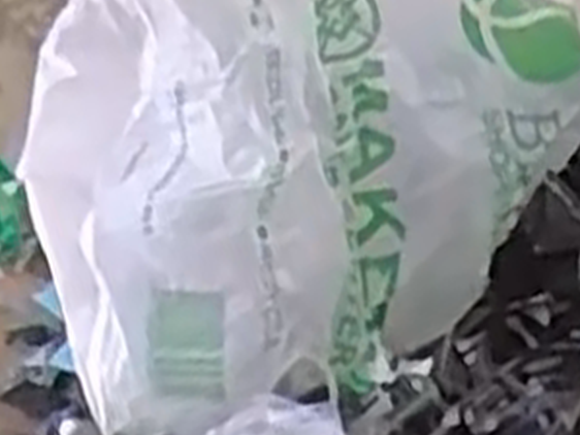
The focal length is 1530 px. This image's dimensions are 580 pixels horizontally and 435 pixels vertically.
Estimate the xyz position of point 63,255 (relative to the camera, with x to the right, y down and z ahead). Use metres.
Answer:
(-0.112, 0.019, 0.766)

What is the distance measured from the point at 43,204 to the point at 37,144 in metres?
0.030

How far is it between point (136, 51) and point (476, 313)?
21.4 cm

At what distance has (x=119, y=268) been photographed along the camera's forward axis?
2.451 feet

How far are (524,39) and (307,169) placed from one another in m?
0.142

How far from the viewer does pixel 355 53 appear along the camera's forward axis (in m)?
0.791

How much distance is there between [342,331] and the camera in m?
0.750

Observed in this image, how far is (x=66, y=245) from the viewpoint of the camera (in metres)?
0.765

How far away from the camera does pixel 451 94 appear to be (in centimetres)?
75.8

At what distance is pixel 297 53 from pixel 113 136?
100 mm

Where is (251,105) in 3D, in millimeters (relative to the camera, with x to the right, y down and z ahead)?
(-18, -53, 730)

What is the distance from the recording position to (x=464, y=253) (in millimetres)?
757

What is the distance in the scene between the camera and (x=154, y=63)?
745mm

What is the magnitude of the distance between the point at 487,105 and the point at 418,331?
0.384ft

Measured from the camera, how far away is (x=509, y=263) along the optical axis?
76.7 cm

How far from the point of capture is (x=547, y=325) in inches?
30.44

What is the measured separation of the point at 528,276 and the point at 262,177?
5.90 inches

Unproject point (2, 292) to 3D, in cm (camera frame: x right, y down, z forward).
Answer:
(-18.6, 4.9, 100.7)
